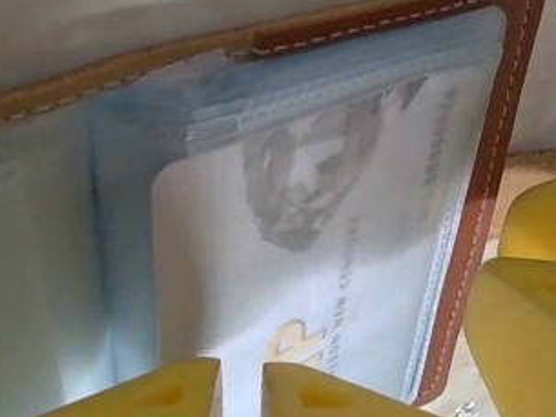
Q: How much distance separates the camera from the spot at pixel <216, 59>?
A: about 89 millimeters
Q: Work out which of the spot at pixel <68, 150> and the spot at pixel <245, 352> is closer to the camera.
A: the spot at pixel <68, 150>
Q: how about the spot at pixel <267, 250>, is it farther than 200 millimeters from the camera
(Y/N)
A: N
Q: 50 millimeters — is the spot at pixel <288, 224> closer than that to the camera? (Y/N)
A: N
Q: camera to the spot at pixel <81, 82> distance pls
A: about 82 millimeters
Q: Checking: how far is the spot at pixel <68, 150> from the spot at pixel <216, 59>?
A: about 22 millimeters
